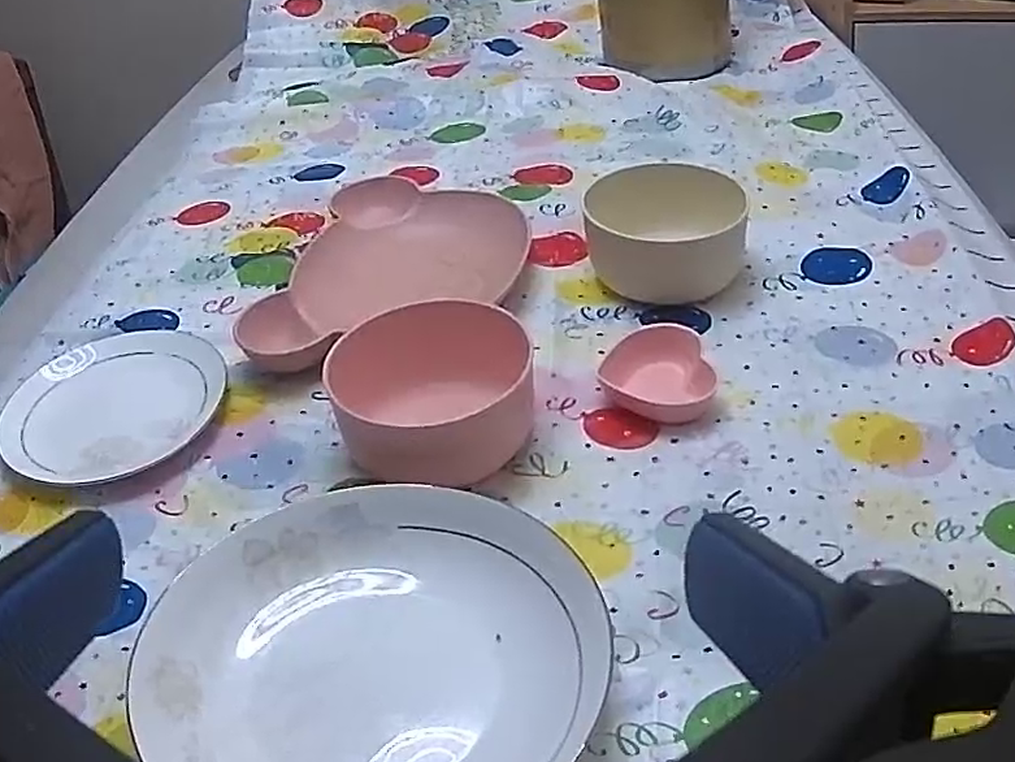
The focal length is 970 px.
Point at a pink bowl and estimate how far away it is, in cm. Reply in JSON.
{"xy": [432, 394], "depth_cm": 55.1}
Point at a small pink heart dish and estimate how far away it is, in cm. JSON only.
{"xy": [656, 376], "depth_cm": 54.7}
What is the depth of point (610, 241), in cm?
59.3
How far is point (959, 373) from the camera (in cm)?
49.9
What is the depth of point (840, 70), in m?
0.855
